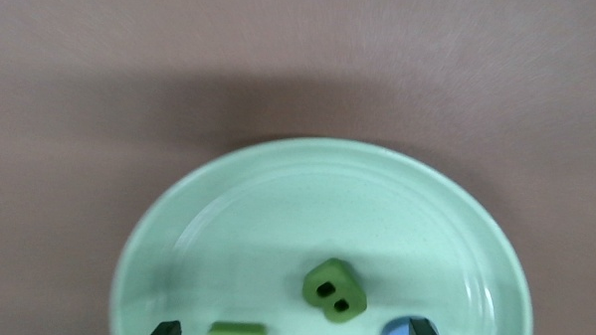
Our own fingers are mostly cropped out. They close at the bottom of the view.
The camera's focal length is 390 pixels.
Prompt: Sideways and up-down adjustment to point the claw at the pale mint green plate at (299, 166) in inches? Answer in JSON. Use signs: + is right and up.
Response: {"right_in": 0.1, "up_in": 2.6}

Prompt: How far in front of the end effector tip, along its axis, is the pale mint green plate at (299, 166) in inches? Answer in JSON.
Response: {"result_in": 0.9}

